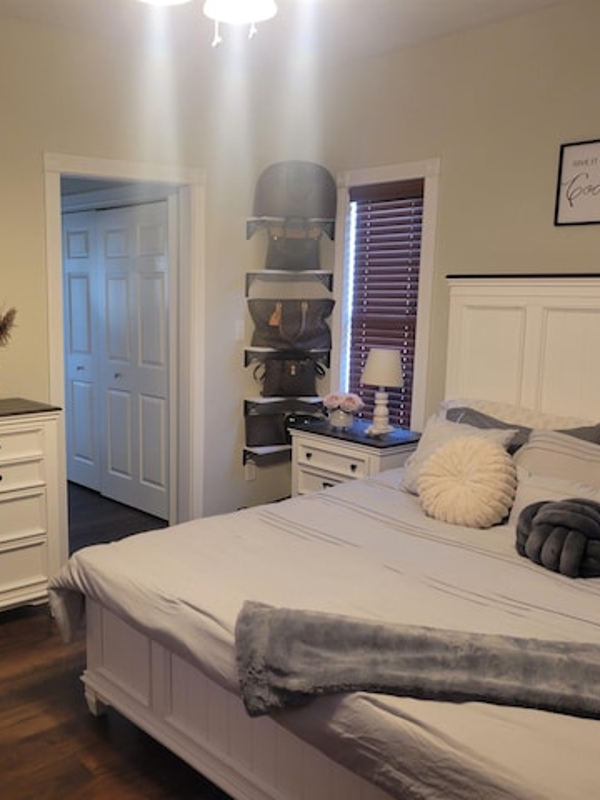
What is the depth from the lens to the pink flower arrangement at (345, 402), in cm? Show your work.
Opposite edges: (322, 400), (364, 404)
Physical span across the line of sight ≈ 21.7 cm
Span in pixels = √((364 - 322)² + (404 - 400)²) = 42 px
Focal length ≈ 740 px
Distance from the camera = focal length · physical span / span in pixels = 740 · 21.7 / 42 = 382.3 cm
